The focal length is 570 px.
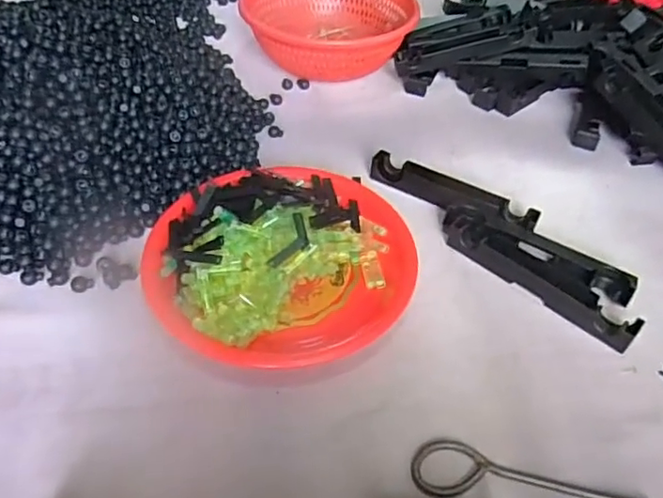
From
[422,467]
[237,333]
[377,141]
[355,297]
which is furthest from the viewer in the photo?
[377,141]

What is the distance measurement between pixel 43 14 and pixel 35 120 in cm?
17.8

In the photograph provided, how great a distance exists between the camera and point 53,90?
620mm

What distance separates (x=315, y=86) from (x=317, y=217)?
311 mm

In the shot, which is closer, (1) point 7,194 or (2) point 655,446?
(2) point 655,446

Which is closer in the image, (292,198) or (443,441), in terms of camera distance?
(443,441)

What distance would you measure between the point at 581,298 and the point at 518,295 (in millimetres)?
57

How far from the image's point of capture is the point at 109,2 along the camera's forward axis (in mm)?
1022

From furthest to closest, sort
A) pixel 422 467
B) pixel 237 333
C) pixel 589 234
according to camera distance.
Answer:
pixel 589 234 → pixel 237 333 → pixel 422 467

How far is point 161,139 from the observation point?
2.116ft

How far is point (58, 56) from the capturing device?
0.639 meters

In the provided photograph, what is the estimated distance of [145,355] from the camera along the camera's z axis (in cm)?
50.4

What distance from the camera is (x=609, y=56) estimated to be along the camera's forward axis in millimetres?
775

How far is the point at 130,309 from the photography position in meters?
0.535

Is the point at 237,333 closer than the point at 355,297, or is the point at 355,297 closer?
the point at 237,333

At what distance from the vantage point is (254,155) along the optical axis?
69.9 centimetres

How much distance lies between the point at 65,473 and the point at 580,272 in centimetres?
48.5

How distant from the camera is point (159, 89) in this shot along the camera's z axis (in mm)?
686

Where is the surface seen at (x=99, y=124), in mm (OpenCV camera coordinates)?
(-253, -136, 619)

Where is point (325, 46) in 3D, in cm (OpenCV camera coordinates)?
(-0.9, -29.3, 81.5)

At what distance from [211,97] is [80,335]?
357mm

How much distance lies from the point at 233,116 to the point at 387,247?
0.285 metres

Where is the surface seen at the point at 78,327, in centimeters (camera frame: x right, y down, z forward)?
(-22.8, 7.0, 52.0)
